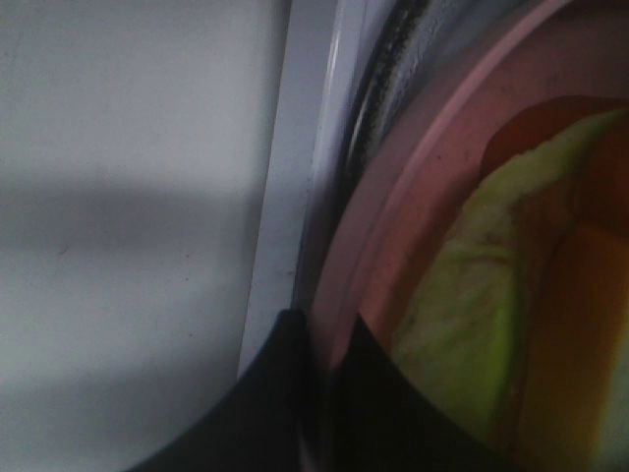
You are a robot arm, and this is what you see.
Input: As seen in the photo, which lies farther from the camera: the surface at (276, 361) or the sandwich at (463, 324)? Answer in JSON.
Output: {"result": "sandwich at (463, 324)"}
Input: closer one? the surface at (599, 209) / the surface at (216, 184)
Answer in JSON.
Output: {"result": "surface at (599, 209)"}
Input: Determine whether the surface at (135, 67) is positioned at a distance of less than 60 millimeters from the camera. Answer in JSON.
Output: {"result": false}
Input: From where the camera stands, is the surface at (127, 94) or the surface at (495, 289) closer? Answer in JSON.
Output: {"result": "surface at (495, 289)"}
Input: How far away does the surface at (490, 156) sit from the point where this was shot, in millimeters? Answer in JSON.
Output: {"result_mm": 119}
